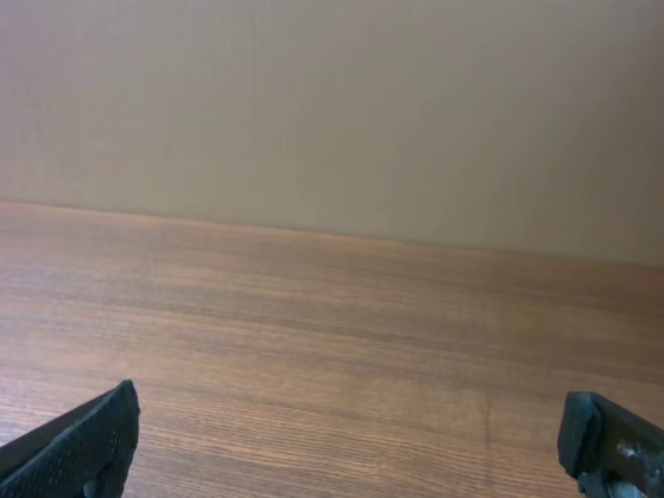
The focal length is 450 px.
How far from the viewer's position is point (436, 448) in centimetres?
31.0

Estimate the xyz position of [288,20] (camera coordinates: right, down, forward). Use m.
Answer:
(-0.052, -0.278, 0.544)

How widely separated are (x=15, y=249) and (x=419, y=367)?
509 mm

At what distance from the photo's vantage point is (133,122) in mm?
635

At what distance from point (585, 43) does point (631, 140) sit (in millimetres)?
133

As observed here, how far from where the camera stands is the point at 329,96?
57.3cm

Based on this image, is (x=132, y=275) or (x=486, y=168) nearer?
(x=132, y=275)

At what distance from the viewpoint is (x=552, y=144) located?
1.797 feet

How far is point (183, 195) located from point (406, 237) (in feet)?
1.083

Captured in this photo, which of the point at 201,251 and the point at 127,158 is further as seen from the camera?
the point at 127,158

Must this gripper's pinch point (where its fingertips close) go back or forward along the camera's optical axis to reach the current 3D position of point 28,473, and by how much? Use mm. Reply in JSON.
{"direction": "back", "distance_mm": 28}

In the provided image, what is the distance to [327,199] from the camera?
63.2 centimetres

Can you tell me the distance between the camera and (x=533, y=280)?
0.536 m

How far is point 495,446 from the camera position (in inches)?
12.28

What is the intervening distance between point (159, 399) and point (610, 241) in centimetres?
57.4

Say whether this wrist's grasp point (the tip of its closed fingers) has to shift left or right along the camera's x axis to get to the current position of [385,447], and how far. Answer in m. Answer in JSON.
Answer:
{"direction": "right", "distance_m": 0.033}

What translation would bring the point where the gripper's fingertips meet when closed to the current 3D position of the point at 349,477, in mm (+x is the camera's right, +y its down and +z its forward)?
(6, 113, 194)

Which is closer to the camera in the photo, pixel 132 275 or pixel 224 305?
pixel 224 305

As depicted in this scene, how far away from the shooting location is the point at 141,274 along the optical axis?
0.523 metres

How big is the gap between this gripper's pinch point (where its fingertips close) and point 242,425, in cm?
25.9

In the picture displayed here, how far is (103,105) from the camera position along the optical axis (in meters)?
0.632

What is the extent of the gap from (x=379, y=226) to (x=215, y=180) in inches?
9.59

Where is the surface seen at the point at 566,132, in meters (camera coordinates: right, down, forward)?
(0.292, -0.145, 0.539)

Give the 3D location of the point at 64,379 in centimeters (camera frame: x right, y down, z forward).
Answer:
(-21.2, 10.4, 36.7)

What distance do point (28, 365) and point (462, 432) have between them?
35.2 cm

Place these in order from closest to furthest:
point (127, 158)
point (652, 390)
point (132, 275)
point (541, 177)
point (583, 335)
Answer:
1. point (652, 390)
2. point (583, 335)
3. point (132, 275)
4. point (541, 177)
5. point (127, 158)

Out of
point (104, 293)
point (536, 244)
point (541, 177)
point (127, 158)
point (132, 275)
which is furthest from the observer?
point (127, 158)
